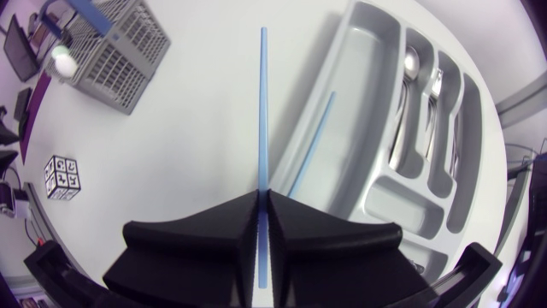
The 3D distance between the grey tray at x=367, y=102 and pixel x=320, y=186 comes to 12.8 centimetres.
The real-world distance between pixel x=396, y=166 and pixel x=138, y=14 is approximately 38.6 centimetres.
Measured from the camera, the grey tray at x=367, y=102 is 22.6 centimetres away.
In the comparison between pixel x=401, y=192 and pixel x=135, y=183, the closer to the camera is pixel x=401, y=192.
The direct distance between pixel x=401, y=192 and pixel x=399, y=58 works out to 15.9 centimetres.
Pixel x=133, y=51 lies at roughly 19.3 centimetres from the camera.
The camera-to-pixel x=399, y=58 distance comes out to 17.9 centimetres.
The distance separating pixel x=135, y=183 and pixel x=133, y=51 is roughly 17.8 centimetres.
